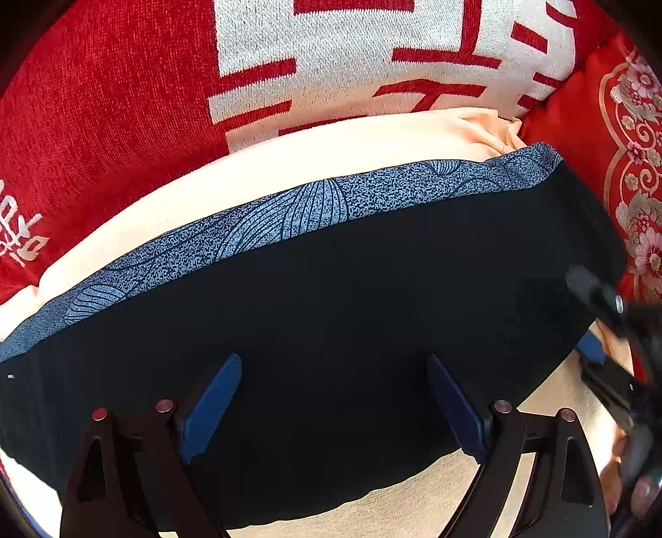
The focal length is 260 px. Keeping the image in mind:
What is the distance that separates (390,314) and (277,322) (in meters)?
0.060

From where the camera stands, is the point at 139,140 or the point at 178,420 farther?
the point at 139,140

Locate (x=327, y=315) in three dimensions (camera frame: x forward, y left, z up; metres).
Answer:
(0.131, 0.003, -0.018)

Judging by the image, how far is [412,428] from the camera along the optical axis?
0.351ft

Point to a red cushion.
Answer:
[104,116]

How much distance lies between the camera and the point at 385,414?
0.110 m

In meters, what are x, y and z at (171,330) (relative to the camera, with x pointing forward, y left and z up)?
(0.124, 0.093, -0.028)

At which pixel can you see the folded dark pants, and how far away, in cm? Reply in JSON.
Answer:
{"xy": [331, 298], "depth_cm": 13.4}

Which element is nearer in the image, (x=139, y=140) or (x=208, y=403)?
(x=208, y=403)

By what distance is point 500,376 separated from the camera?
116 mm

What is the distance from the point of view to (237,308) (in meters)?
0.131

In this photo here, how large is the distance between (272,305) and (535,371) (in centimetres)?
16.9

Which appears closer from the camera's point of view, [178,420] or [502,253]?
[178,420]

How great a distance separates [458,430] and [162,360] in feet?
0.494

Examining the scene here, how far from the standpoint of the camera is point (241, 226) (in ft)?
0.493

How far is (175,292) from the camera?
13.3 cm

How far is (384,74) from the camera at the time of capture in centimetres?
16.0

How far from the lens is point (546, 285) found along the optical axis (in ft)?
0.468

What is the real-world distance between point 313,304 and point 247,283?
39 millimetres

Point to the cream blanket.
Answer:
(248,166)
